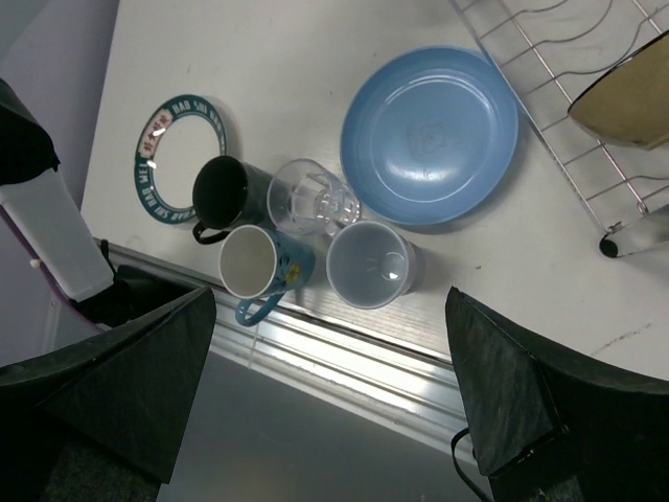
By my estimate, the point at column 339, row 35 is 0.536 m from the camera.
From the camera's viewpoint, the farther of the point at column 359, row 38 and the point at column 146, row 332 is the point at column 359, row 38.
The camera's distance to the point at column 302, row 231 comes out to 0.464 m.
